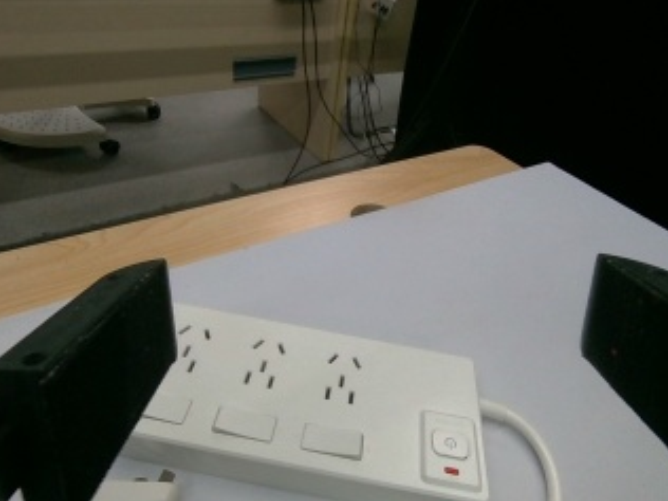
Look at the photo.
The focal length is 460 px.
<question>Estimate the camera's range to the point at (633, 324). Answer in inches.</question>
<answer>approximately 3.3 inches</answer>
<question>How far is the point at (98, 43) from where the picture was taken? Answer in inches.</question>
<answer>approximately 44.5 inches</answer>
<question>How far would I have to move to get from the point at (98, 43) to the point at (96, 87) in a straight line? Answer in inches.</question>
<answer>approximately 4.4 inches</answer>
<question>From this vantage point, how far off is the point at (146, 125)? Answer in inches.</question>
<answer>approximately 72.7 inches</answer>
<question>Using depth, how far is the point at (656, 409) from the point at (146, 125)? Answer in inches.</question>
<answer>approximately 79.4 inches</answer>
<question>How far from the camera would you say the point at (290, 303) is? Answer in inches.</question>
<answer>approximately 12.8 inches</answer>
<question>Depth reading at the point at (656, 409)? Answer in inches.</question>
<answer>approximately 3.1 inches</answer>
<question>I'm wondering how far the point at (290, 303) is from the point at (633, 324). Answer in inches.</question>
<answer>approximately 10.1 inches</answer>
